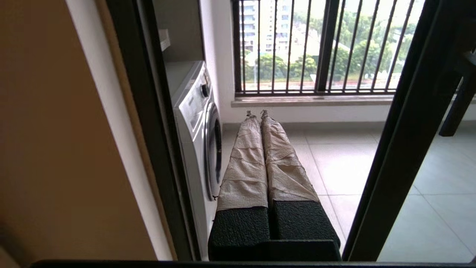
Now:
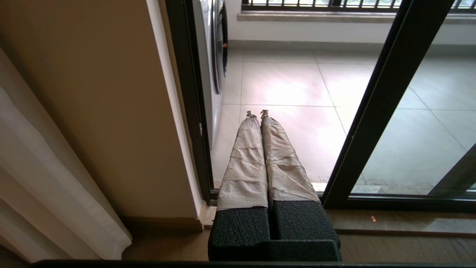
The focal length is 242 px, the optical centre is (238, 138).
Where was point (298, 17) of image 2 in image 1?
[287, 103]
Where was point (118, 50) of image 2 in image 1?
[114, 240]
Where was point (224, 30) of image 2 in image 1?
[217, 135]
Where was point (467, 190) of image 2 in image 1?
out of view
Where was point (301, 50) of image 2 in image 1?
[292, 132]
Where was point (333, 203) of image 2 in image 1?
out of view
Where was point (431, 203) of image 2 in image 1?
out of view
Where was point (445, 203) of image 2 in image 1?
out of view
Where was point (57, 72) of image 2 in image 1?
[56, 252]
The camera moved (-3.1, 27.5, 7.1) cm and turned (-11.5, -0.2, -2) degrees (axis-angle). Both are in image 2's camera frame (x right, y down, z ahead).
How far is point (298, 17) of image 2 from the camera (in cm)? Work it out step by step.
Same point in image 1: (287, 103)
Lens distortion: small
Without the rotation = (287, 103) rotated by (11.5, 0.2, 2) degrees = (293, 53)
Disparity in y = 53 - 17 = 36 px
Pixels from centre = 53 - 138 = -85 px
Depth = (focal length * move down - pixels from centre * move ahead) / disparity = (242 * 27.5 - (-85) * 7.1) / 36 = (6655 - (-603.5)) / 36 = 7258.5 / 36 = 201.6 cm
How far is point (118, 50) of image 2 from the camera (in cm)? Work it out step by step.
Same point in image 1: (114, 240)
Lens distortion: small
Without the rotation = (114, 240) rotated by (11.5, 0.2, 2) degrees = (120, 182)
Disparity in y = 182 - 50 = 132 px
Pixels from centre = 182 - 138 = 44 px
Depth = (focal length * move down - pixels from centre * move ahead) / disparity = (242 * 27.5 - 44 * 7.1) / 132 = (6655 - 312.4) / 132 = 6342.6 / 132 = 48.1 cm
